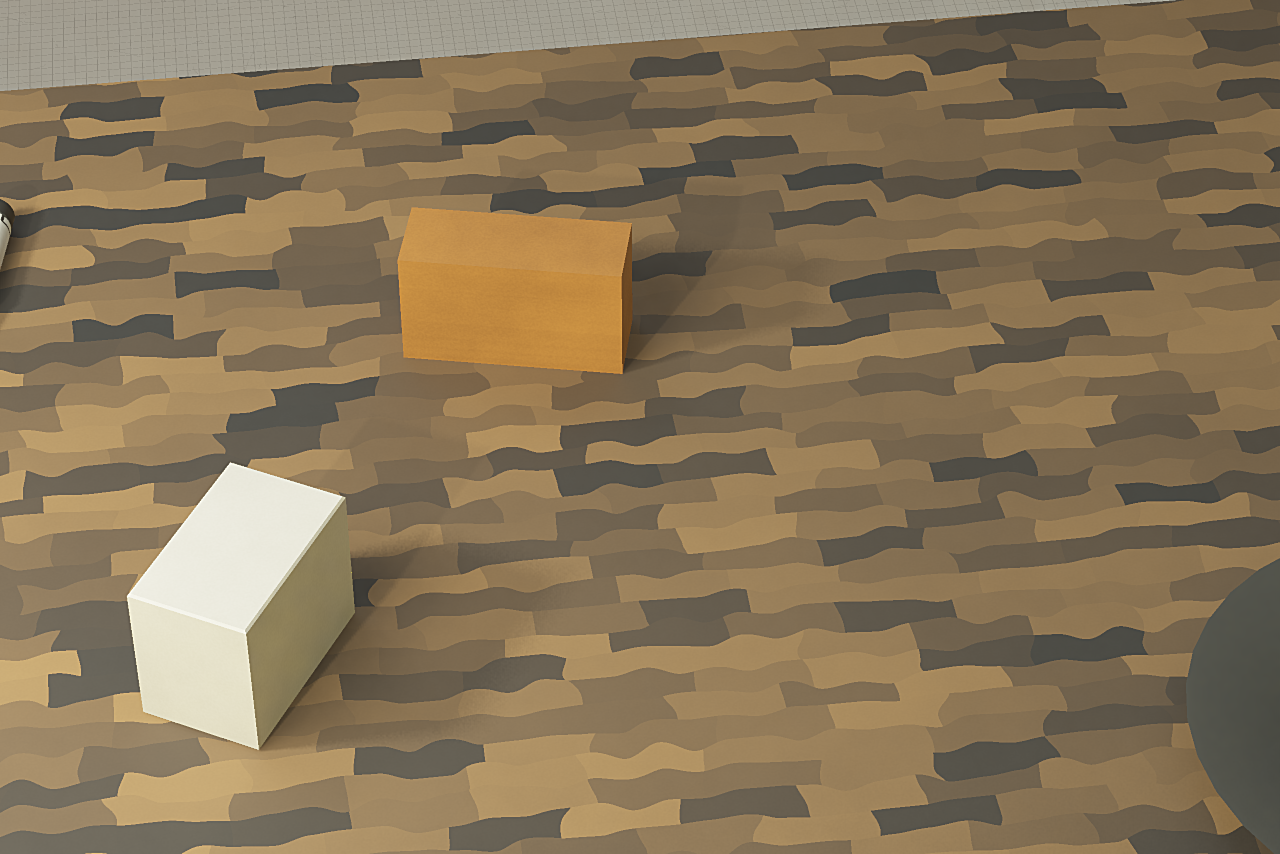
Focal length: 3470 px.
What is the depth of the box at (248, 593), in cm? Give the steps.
Real span ≈ 9.0 cm
Edge pixels: (162, 717), (320, 490)
Span in the image = √((320 - 162)² + (717 - 490)²) = 277 px
Depth = focal length × real span / span in the image = 3470 × 9.0 / 277 = 112.7 cm
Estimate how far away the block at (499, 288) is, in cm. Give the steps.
Real span ≈ 8.3 cm
Edge pixels: (399, 282), (631, 298)
Span in the image = √((631 - 399)² + (298 - 282)²) = 233 px
Depth = focal length × real span / span in the image = 3470 × 8.3 / 233 = 123.6 cm
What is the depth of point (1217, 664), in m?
1.137
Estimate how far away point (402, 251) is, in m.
1.246
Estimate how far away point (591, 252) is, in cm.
124.6
